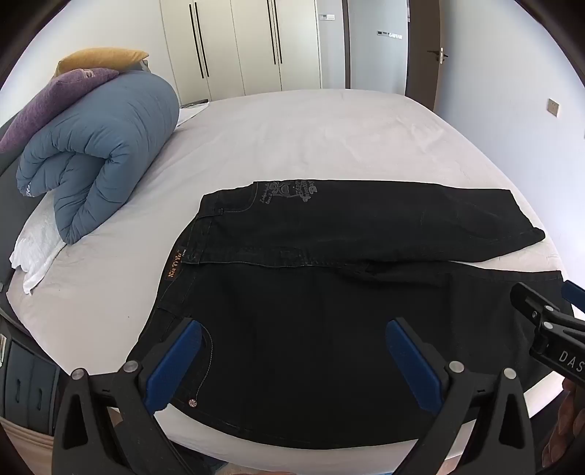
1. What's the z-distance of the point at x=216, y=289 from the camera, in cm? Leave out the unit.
23.1
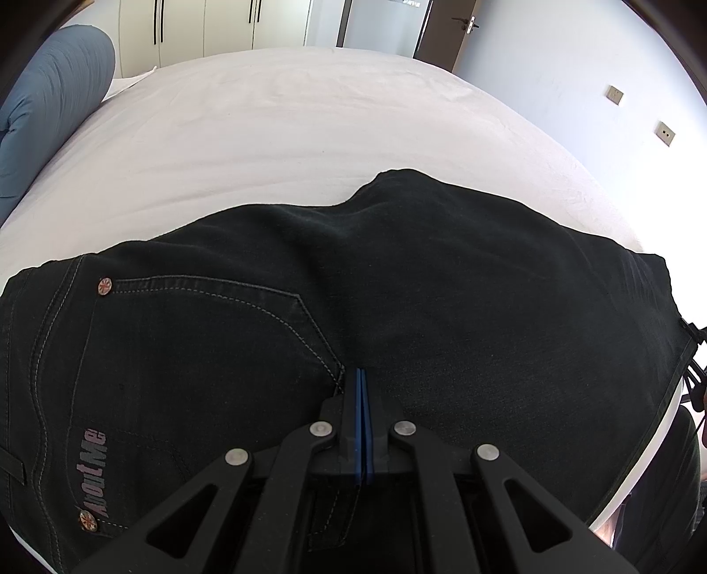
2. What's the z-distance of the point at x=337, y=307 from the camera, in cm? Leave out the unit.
13.8
